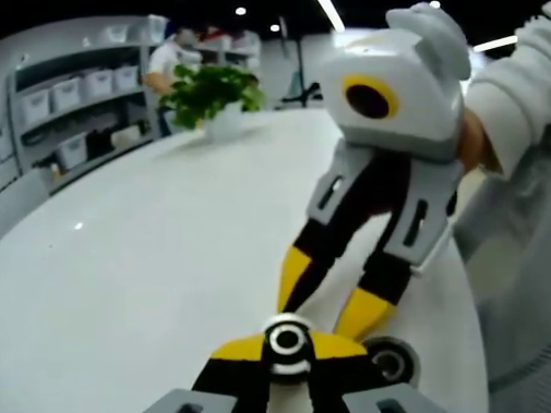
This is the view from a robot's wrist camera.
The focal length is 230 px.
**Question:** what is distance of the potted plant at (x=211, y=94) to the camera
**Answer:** Around 0.662 metres

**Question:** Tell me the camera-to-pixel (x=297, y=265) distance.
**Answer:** Around 0.144 metres

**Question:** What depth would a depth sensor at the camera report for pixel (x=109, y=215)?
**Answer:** Around 0.348 metres

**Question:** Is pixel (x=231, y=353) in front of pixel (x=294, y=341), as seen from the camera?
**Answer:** Yes

